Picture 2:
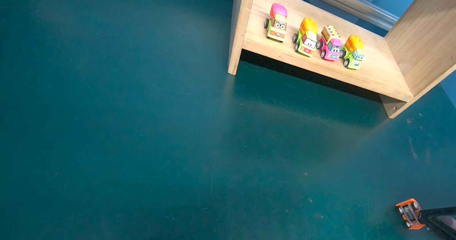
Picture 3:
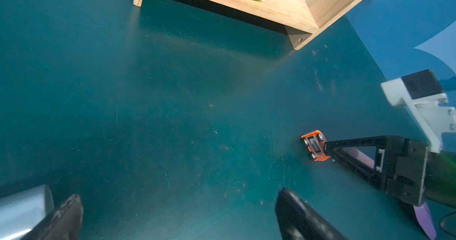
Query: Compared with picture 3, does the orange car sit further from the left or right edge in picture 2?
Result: left
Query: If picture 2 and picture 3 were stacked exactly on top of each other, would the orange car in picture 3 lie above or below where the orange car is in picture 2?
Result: above
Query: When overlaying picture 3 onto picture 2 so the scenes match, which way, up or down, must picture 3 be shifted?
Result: down
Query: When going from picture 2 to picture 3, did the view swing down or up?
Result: down
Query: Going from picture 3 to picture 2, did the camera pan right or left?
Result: left
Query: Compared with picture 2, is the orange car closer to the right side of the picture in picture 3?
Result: no
